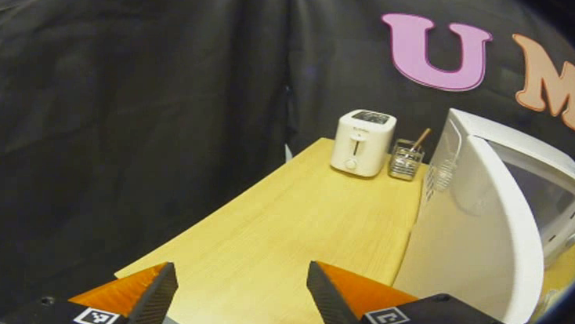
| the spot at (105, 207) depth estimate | 41.1 centimetres |
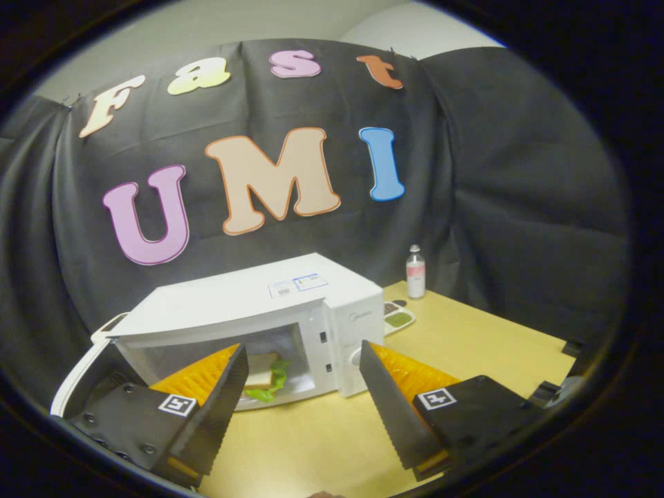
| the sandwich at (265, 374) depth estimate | 32.5 centimetres |
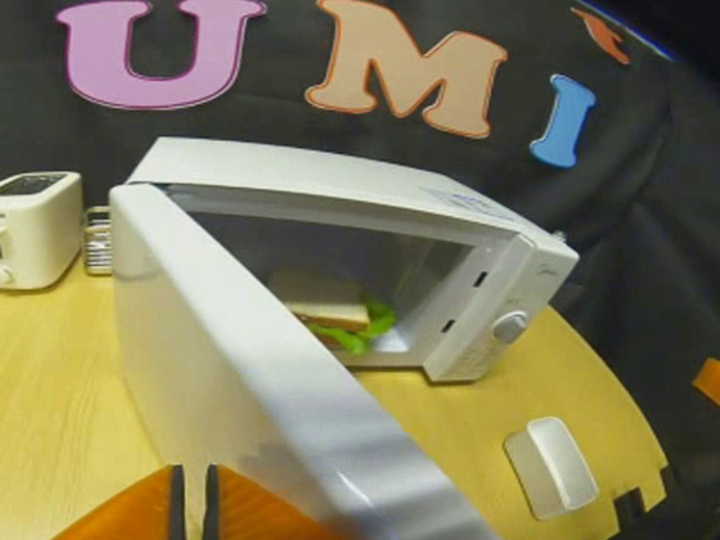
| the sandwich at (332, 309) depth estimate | 39.2 centimetres |
